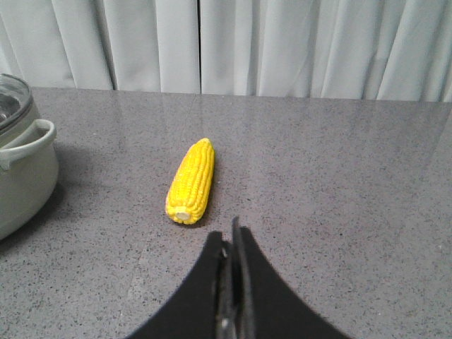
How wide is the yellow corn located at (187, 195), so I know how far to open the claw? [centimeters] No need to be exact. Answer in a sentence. I'd estimate 5 centimetres.
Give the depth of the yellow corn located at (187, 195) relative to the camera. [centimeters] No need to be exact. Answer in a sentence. Its depth is about 42 centimetres.
